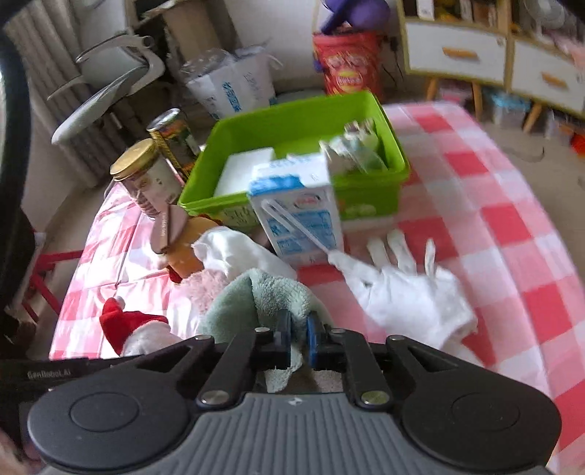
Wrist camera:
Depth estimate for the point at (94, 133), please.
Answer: 114.9cm
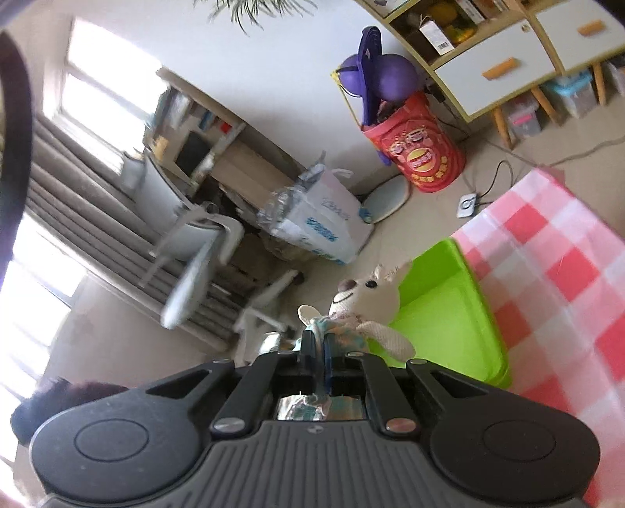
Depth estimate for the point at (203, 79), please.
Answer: 104.8cm
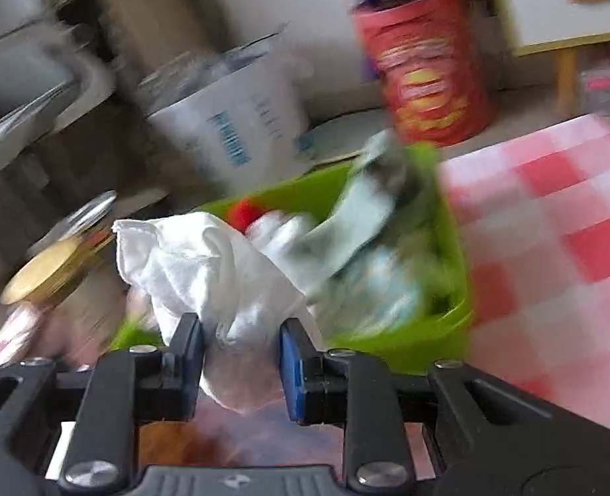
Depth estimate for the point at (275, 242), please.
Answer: 34.3cm
